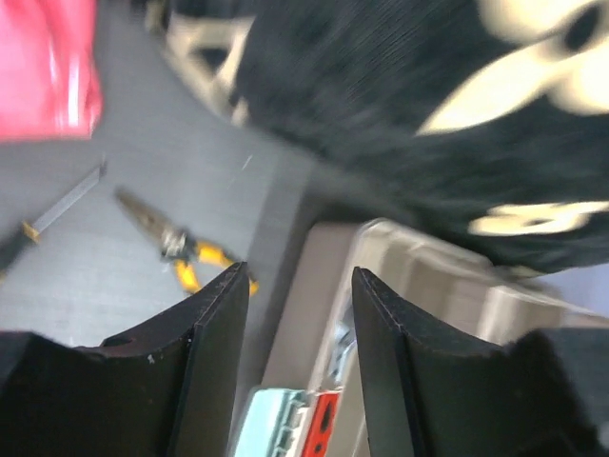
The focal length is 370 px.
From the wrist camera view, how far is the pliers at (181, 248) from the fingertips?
The distance separating the pliers at (181, 248) from the fingertips is 8.9 inches.
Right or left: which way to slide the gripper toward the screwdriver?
In the photo, the screwdriver is found to the left of the gripper.
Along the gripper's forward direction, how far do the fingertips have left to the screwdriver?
The approach depth from the fingertips to the screwdriver is about 3.8 inches.
